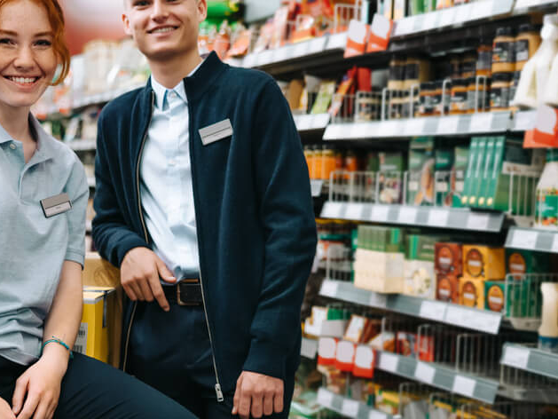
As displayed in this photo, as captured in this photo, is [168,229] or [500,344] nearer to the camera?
[168,229]

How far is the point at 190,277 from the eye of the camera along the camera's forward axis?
82.5 inches

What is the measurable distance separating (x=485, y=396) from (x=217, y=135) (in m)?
1.27

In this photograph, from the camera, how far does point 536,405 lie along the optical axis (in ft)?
10.1

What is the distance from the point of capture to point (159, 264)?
6.78ft

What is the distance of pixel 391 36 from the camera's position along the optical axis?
320cm

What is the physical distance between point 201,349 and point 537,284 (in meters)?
1.26

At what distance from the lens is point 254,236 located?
207cm

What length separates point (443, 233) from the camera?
345 cm

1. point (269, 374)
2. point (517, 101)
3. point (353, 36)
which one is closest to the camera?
point (269, 374)

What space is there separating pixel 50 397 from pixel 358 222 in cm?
240

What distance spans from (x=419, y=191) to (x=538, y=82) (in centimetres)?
72

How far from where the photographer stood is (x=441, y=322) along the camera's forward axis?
11.1ft

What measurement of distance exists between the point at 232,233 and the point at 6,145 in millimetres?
526

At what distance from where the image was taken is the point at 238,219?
6.71ft

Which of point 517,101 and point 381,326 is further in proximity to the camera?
point 381,326

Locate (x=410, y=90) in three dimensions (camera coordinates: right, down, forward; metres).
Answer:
(0.46, -0.41, 3.34)

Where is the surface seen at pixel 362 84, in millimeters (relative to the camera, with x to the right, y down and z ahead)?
(307, -461, 3531)

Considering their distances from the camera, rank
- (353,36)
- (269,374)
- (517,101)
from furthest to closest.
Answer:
(353,36)
(517,101)
(269,374)

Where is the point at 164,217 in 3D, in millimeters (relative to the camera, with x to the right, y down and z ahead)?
(-266, 20, 2167)

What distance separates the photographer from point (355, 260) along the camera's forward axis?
11.4 ft

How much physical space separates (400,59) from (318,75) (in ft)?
3.50

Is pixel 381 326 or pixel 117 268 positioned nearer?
pixel 117 268
